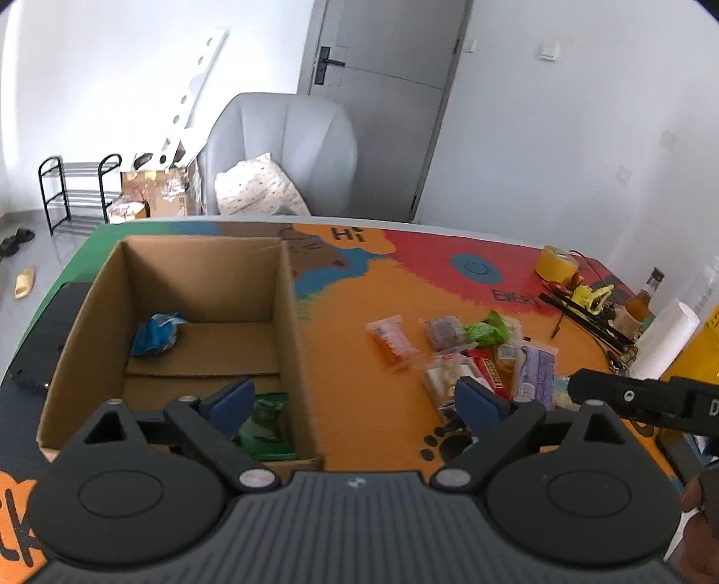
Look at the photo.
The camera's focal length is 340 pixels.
ok so pixel x=466, y=58 and the yellow tape roll, which one is further away from the camera in this shot
=> Pixel x=466, y=58
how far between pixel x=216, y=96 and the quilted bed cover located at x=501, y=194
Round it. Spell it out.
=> Quilted bed cover not found
Find a grey door and give the pixel.
=> x=387, y=81
Where in the image can you see the speckled white cushion?
=> x=259, y=189
How far does pixel x=534, y=56 lie from the point of view of this shot? A rough figure will do. Spell it out.
=> Nine hundred fifty-one millimetres
Point to the grey armchair.
=> x=288, y=148
